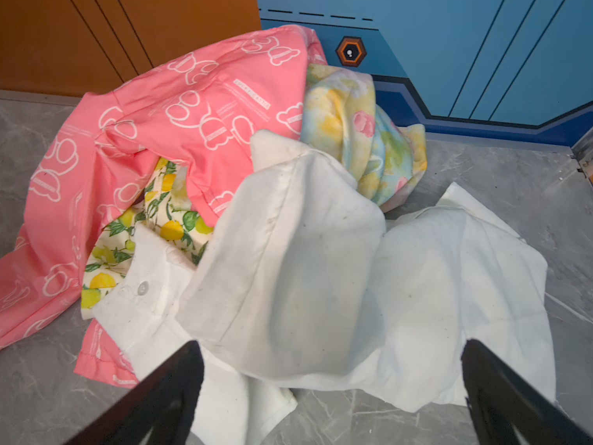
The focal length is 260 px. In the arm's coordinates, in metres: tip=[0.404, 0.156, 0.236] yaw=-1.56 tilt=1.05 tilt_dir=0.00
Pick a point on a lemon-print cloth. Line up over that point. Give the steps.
Lemon-print cloth: pixel (167, 214)
Going straight down, the gripper lands at: (327, 377)
Offset right in the picture: about -0.169 m
Offset up in the picture: about 0.133 m
Picture right, in the arm's axes = (cos(yaw), sin(yaw)) = (cos(-1.56), sin(-1.56)) = (0.011, -1.000)
Picture up, in the arm's axes = (-sin(yaw), cos(yaw)) = (1.000, 0.011)
Move = offset right * picture right + offset up * picture up = -0.169 * (0.011, -1.000) + 0.133 * (1.000, 0.011) = (0.131, 0.170) m
Goal = tip + move = (0.404, 0.156) + (0.131, 0.170) = (0.535, 0.326) m
Length of the move = sqrt(0.131^2 + 0.170^2) = 0.215 m
Lined up before the move (within 0.02 m)? 0.215 >= 0.02, so no
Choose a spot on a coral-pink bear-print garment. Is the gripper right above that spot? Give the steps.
Coral-pink bear-print garment: pixel (188, 113)
Going straight down, the gripper lands at: (327, 377)
Offset right in the picture: about -0.135 m
Offset up in the picture: about 0.195 m
Picture right, in the arm's axes = (cos(yaw), sin(yaw)) = (cos(-1.56), sin(-1.56)) = (0.011, -1.000)
Picture up, in the arm's axes = (-sin(yaw), cos(yaw)) = (1.000, 0.011)
Move = offset right * picture right + offset up * picture up = -0.135 * (0.011, -1.000) + 0.195 * (1.000, 0.011) = (0.194, 0.137) m
Goal = tip + move = (0.404, 0.156) + (0.194, 0.137) = (0.598, 0.293) m
Length of the move = sqrt(0.194^2 + 0.137^2) = 0.237 m
Lined up (within 0.02 m)? 0.237 >= 0.02, so no
